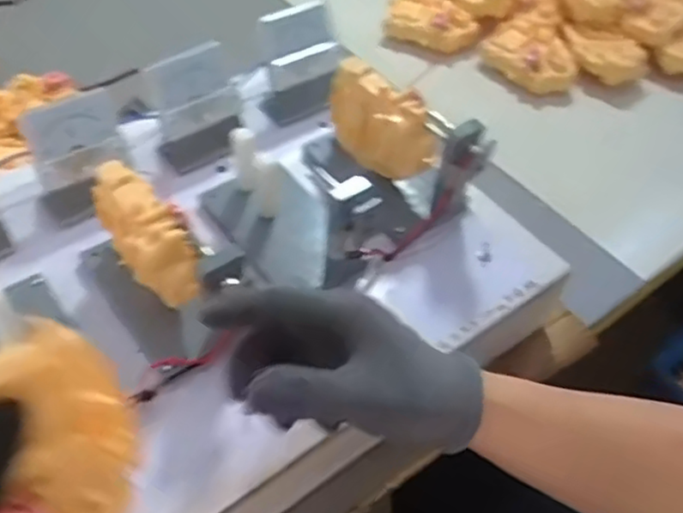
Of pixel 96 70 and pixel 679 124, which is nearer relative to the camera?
pixel 679 124

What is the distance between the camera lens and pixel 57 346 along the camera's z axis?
0.25m

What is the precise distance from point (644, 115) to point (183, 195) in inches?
19.69

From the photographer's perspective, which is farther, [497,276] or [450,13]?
[450,13]

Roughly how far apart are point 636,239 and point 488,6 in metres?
0.35

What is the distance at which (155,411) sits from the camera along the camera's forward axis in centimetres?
39.6

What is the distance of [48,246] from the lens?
1.530ft

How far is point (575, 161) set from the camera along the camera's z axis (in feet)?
2.63

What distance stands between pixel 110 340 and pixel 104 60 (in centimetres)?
55.0

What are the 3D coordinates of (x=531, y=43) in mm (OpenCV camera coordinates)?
(201, -227, 747)

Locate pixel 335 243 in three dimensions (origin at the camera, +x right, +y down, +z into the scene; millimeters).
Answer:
(-5, -8, 426)

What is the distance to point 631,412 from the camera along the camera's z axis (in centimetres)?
37.6

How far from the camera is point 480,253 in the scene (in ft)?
1.60

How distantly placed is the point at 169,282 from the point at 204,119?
0.17 m

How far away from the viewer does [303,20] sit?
542 millimetres

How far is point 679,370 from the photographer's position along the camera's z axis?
3.230ft

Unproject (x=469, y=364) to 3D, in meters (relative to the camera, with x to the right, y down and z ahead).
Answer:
(0.066, 0.057, 0.358)

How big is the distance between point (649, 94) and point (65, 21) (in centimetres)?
68.2

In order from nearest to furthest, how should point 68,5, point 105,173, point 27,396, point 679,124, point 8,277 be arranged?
point 27,396 < point 105,173 < point 8,277 < point 679,124 < point 68,5

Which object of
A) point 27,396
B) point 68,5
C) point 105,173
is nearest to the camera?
point 27,396

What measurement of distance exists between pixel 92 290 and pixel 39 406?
208 millimetres

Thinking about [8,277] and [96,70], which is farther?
[96,70]

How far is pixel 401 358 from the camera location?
327 millimetres
